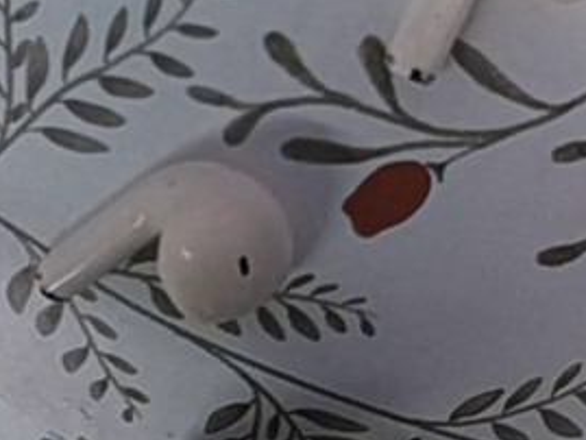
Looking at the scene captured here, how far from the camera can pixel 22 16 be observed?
0.081m

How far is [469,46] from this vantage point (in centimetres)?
8.1

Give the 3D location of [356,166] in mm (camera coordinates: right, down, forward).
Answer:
(7, -6, 85)

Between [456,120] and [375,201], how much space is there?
0.52 inches

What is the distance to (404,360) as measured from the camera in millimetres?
94

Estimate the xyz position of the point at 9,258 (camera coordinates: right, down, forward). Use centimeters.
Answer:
(-3.6, 0.6, 9.1)

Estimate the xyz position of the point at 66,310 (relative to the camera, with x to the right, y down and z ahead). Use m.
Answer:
(-0.029, 0.012, 0.093)

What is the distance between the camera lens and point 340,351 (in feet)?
0.306

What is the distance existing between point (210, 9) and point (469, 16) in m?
0.029

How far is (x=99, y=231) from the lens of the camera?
85 millimetres

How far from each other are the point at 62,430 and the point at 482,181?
0.066 meters

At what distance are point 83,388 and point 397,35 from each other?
0.201 feet

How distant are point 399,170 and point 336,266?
1.4 cm

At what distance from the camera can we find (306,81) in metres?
0.082

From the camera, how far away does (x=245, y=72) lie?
82 mm

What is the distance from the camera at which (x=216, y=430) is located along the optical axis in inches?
3.85

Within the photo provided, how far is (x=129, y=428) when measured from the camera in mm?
98

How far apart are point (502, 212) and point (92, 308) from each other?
5.2 cm
